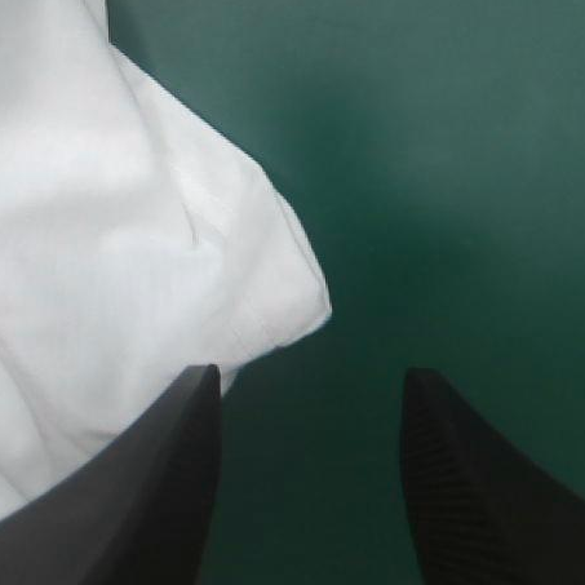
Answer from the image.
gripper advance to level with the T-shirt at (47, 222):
49 mm.
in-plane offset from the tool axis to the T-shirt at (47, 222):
66 mm to the left, then 22 mm up.
